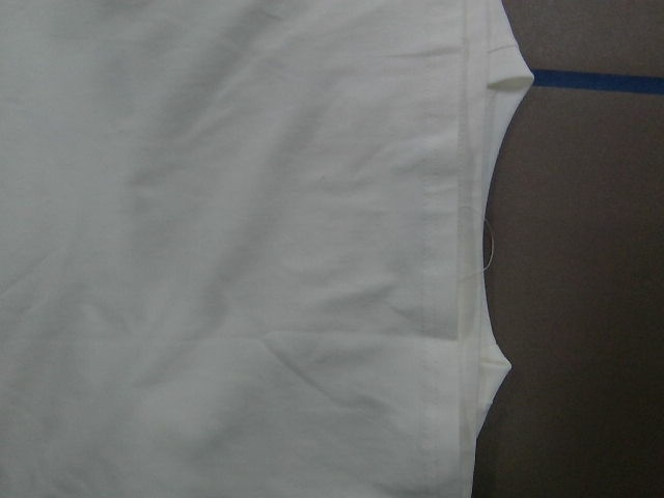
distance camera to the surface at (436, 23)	11 inches
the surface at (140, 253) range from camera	12 inches
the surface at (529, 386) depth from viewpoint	11 inches
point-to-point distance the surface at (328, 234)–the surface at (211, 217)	3 inches
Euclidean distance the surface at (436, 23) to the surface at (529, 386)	9 inches
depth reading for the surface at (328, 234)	11 inches
